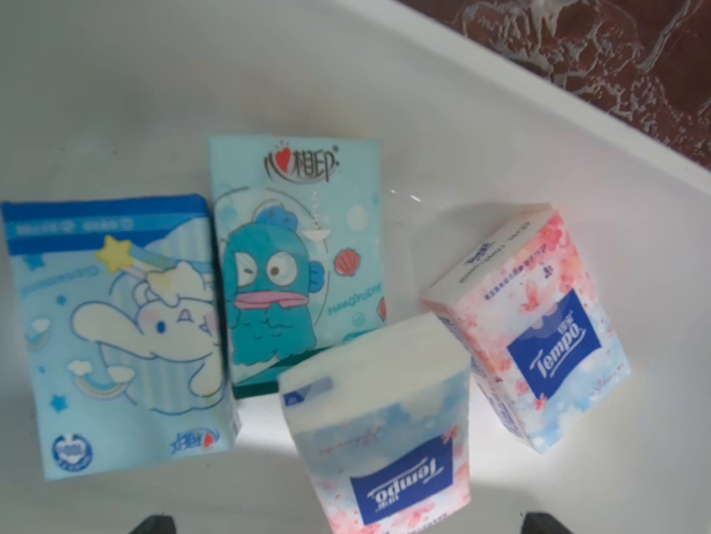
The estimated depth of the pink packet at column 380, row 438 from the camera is 101 millimetres.
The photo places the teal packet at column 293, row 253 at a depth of 110 millimetres.
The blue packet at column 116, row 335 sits 101 millimetres from the camera.
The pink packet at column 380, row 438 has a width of 49 millimetres.
